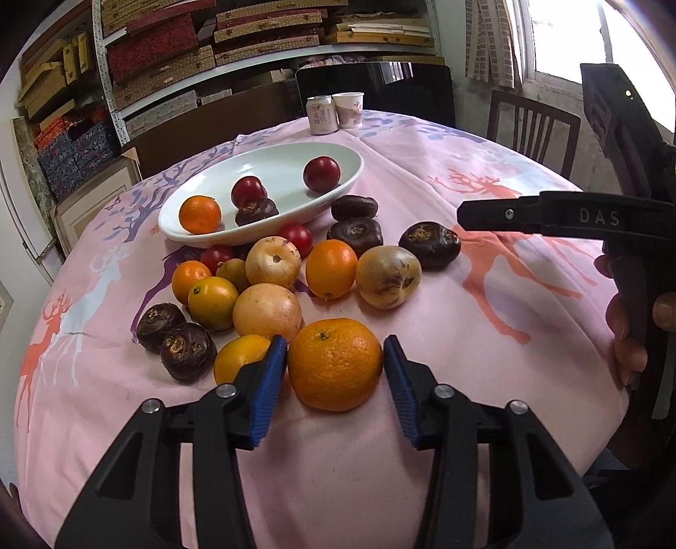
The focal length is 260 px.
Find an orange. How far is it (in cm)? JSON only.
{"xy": [334, 359], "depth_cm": 10.4}
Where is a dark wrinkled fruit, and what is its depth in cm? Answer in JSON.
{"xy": [435, 245], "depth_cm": 17.5}
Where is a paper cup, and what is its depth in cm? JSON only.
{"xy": [350, 101], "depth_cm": 47.6}
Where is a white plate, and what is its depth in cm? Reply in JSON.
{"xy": [278, 166], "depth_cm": 36.1}
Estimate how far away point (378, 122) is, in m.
0.520
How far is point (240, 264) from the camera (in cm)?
18.5
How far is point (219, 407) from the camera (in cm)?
6.5
